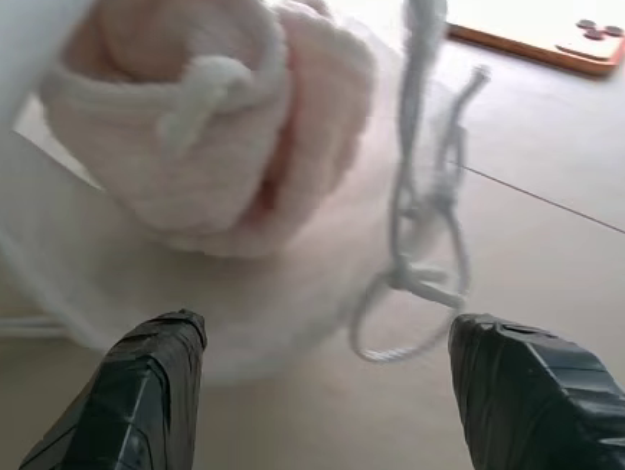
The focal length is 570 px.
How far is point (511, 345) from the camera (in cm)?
7.8
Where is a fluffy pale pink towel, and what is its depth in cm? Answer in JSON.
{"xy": [213, 105], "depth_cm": 14.1}
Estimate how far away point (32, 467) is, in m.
0.06
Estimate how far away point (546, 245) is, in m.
0.23
